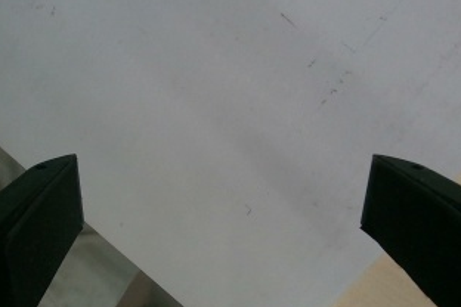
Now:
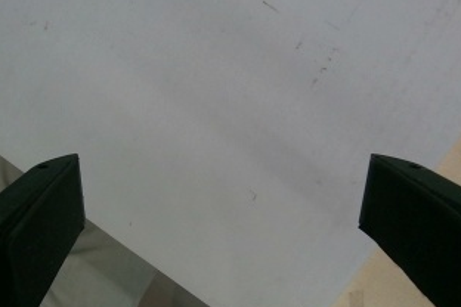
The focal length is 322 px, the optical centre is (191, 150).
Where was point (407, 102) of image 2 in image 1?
[412, 134]
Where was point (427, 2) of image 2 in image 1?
[446, 35]
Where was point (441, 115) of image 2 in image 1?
[443, 151]
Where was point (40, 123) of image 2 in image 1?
[38, 111]
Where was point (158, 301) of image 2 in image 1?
[136, 289]
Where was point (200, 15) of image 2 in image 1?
[215, 20]
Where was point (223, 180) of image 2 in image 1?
[220, 191]
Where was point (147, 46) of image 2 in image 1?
[156, 45]
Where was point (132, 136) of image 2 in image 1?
[131, 136]
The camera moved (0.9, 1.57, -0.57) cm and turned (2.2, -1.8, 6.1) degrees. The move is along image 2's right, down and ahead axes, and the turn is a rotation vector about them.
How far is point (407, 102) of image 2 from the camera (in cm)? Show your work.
Same point in image 1: (412, 134)
Lens distortion: small
Corrected for the turn = (412, 134) rotated by (-2.2, 1.8, -6.1) degrees = (424, 122)
Shift in y = 122 - 102 = 20 px
Pixels from centre = 122 - 150 = -28 px
Depth = (focal length * move down - pixels from centre * move ahead) / shift = (322 * 1.57 - (-28) * (-0.57)) / 20 = (505.54 - 15.96) / 20 = 489.58 / 20 = 24.5 cm
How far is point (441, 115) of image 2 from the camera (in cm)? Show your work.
Same point in image 1: (443, 151)
Lens distortion: small
Corrected for the turn = (443, 151) rotated by (-2.2, 1.8, -6.1) degrees = (459, 136)
Shift in y = 136 - 115 = 21 px
Pixels from centre = 136 - 150 = -14 px
Depth = (focal length * move down - pixels from centre * move ahead) / shift = (322 * 1.57 - (-14) * (-0.57)) / 21 = (505.54 - 7.98) / 21 = 497.56 / 21 = 23.7 cm
